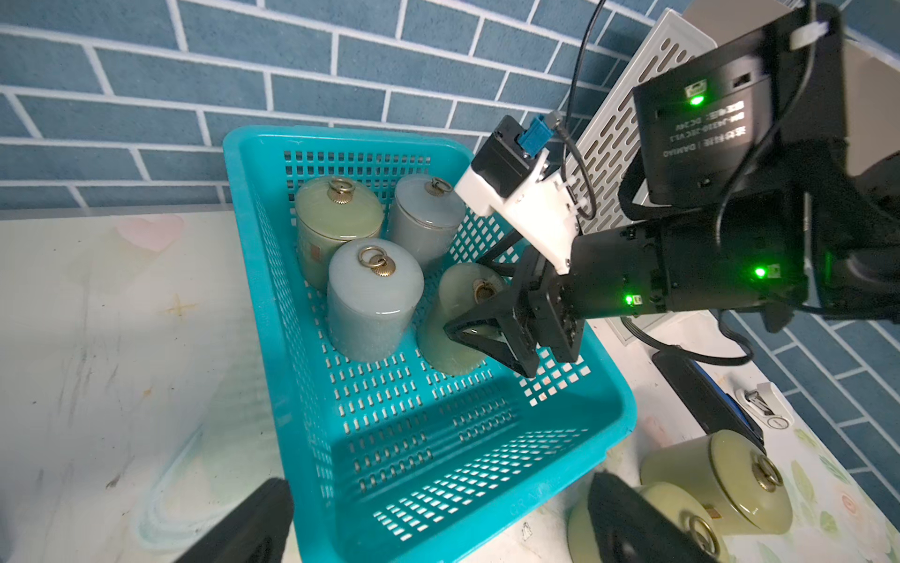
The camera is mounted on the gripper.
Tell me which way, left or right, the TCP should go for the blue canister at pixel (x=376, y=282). left
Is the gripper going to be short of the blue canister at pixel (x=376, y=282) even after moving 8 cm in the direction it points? yes
